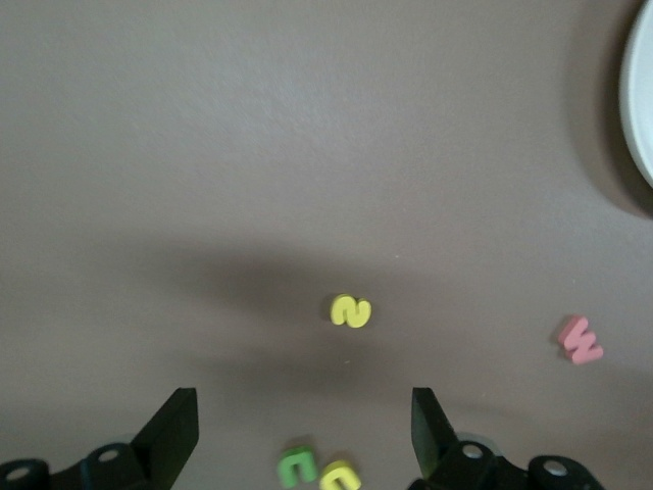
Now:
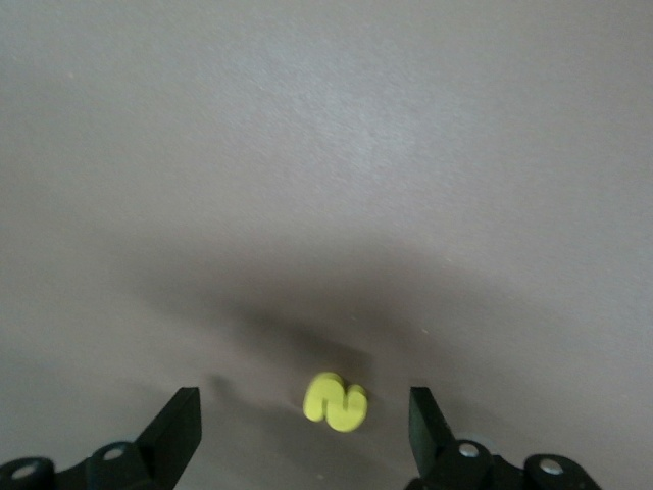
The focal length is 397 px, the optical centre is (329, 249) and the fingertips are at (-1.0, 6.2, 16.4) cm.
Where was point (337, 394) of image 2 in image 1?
[351, 305]
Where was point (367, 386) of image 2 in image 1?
[370, 299]
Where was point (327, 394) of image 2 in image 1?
[345, 306]
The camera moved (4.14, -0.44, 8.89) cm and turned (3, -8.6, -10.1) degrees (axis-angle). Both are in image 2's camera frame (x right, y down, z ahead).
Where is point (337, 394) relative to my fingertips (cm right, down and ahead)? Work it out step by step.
In image 1: (351, 305)
Lens distortion: small
Without the rotation = (351, 305) rotated by (-3, 8.6, 10.1) degrees = (399, 336)
Disparity in x = 399 − 337 = 62 px
Pixels from centre = 399 − 329 = 70 px
Depth = (focal length × move right − pixels from centre × move ahead) ÷ disparity = (397 × 4.14 − 70 × 8.89) ÷ 62 = (1643.58 − 622.3) ÷ 62 = 1021.28 ÷ 62 = 16.5 cm
Right of the camera = (x − centre x) × depth ÷ focal length = (337 − 329) × 16.5 ÷ 397 = 0.3 cm
Down from the camera = (y − centre y) × depth ÷ focal length = (394 − 249) × 16.5 ÷ 397 = 6.0 cm
Offset = (right, down, depth) − fingertips = (0.3, 6.0, 16.5) − (-1.0, 6.2, 16.4) = (1.3, -0.2, 0.1) cm
Between the fingers? yes
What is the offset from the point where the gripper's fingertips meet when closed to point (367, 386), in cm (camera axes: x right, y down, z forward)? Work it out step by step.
In image 1: (370, 299)
Lens distortion: small
Without the rotation = (370, 299) rotated by (-3, 8.6, 10.1) degrees = (420, 334)
Disparity in x = 420 − 367 = 53 px
Pixels from centre = 420 − 329 = 91 px
Depth = (focal length × move right − pixels from centre × move ahead) ÷ disparity = (397 × 4.14 − 91 × 8.89) ÷ 53 = (1643.58 − 808.99) ÷ 53 = 834.59 ÷ 53 = 15.7 cm
Right of the camera = (x − centre x) × depth ÷ focal length = (367 − 329) × 15.7 ÷ 397 = 1.5 cm
Down from the camera = (y − centre y) × depth ÷ focal length = (386 − 249) × 15.7 ÷ 397 = 5.4 cm
Offset = (right, down, depth) − fingertips = (1.5, 5.4, 15.7) − (-1.0, 6.2, 16.4) = (2.5, -0.8, -0.7) cm
Between the fingers? maybe
